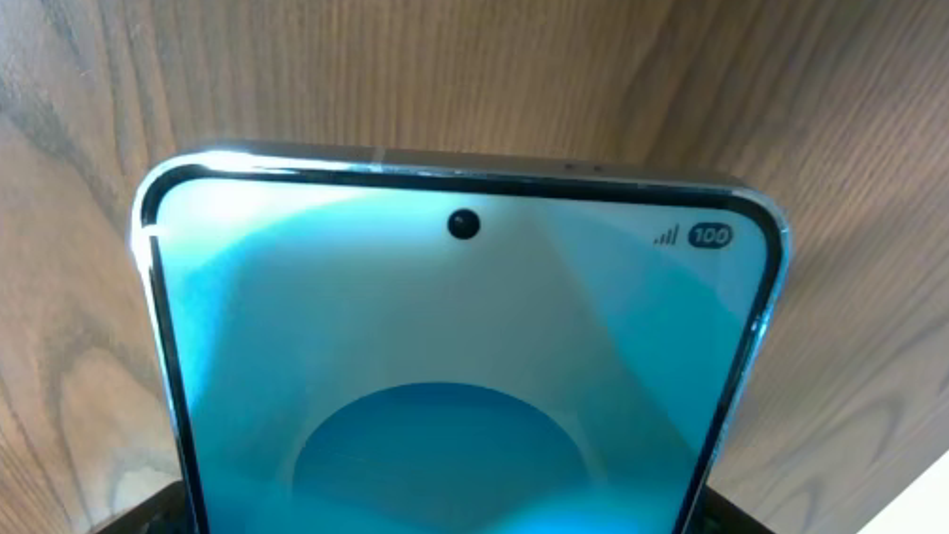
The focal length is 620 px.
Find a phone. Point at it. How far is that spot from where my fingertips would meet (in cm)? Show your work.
Where the fingertips would meet: at (424, 521), depth ≈ 9.5 cm
Phone: at (461, 325), depth ≈ 7.2 cm
Forward = object depth - fingertip depth = 7.2 - 9.5 = -2.3 cm
Right of the fingertips ≈ 0.5 cm
Down from the fingertips ≈ -3.1 cm
Total distance = sqrt(forward^2 + right^2 + down^2) = sqrt((-2.3)^2 + 0.5^2 + (-3.1)^2) = 3.9 cm
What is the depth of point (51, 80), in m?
0.190
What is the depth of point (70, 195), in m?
0.217
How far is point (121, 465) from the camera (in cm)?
33.0
